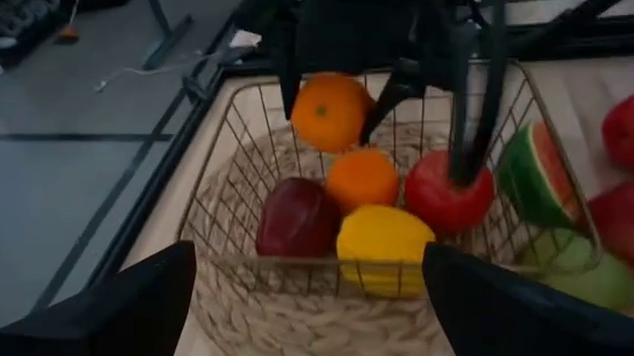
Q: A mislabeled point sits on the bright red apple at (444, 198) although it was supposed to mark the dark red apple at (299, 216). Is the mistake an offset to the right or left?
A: right
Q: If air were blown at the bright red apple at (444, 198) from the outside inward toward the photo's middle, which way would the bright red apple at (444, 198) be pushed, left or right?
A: left
